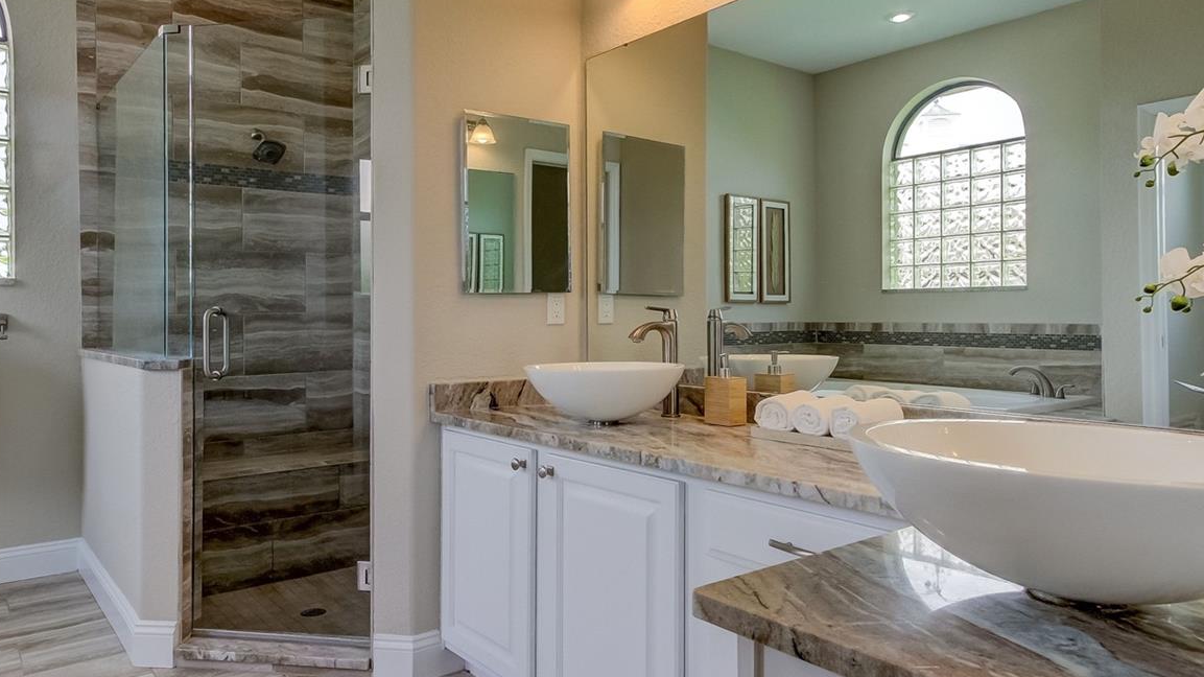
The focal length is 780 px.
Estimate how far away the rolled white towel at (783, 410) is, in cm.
194.9
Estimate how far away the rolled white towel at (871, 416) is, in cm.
179.5
